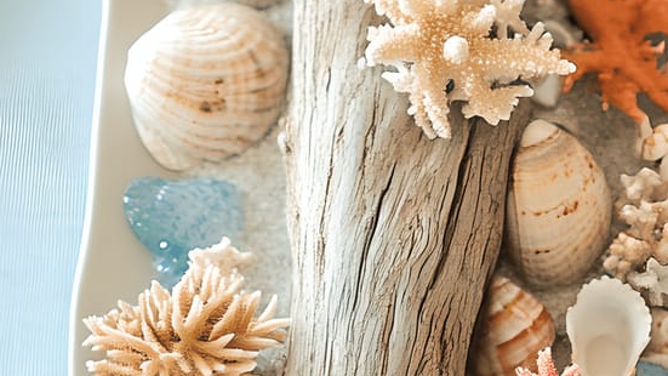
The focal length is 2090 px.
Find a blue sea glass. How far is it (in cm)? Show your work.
Location: (181, 220)
Edges: (132, 227), (243, 210)
Size in the image = √((243 - 132)² + (227 - 210)²) = 112 px
Actual size ≈ 4.1 cm
Distance = focal length · actual size / size in the image = 2090 · 4.1 / 112 = 76.5 cm
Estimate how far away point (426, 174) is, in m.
0.725
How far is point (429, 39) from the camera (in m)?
0.715
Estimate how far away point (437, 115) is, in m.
0.711
